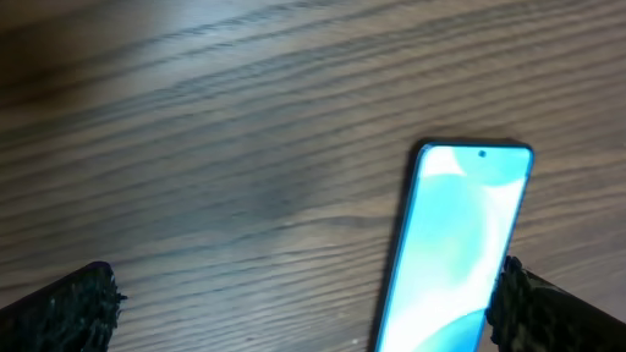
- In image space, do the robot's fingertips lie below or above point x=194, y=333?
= above
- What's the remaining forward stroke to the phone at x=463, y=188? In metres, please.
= 0.097
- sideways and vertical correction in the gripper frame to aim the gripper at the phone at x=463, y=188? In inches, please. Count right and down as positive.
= 3.0, 1.3
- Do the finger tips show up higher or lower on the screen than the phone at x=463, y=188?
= lower
